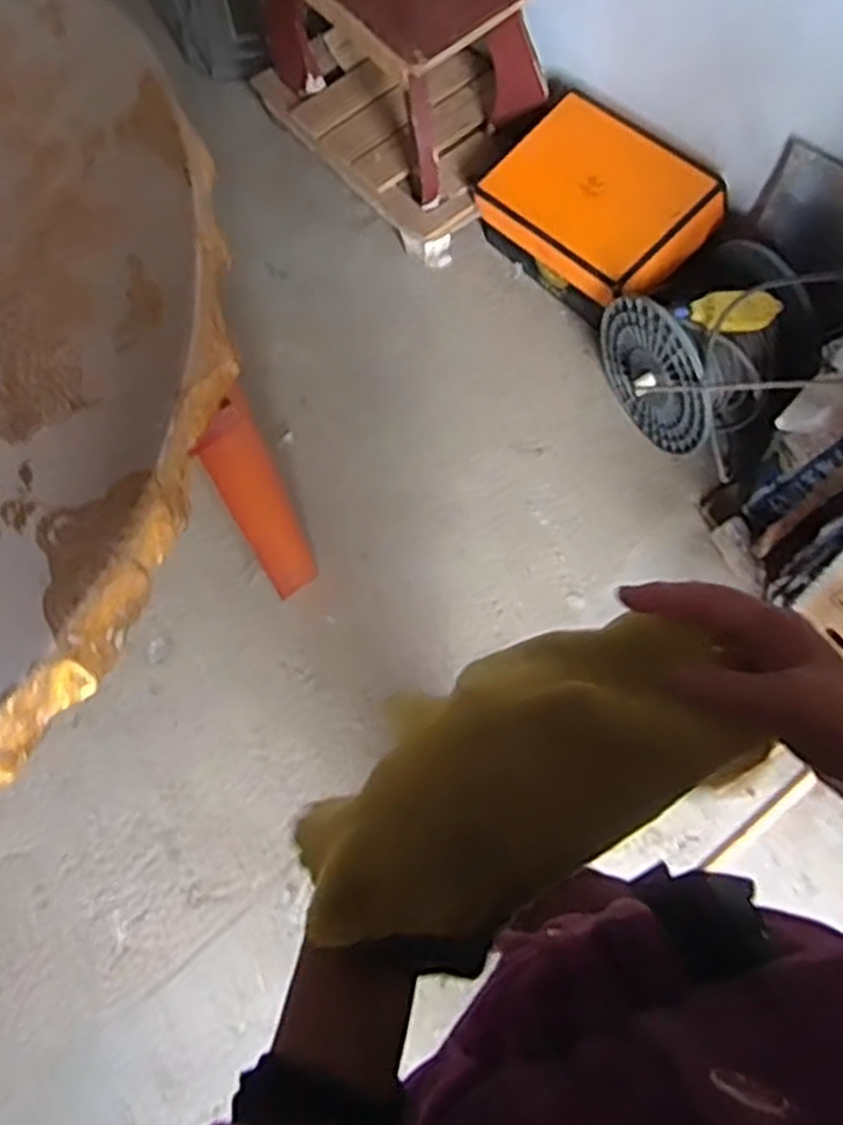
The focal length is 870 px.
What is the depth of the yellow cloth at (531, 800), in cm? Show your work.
Edges: (306, 912), (710, 640)
Real size: about 24.3 cm
Size in pixels = sqrt((710 - 306)^2 + (912 - 640)^2) = 487 px
Distance = focal length * real size / size in pixels = 870 * 24.3 / 487 = 43.4 cm
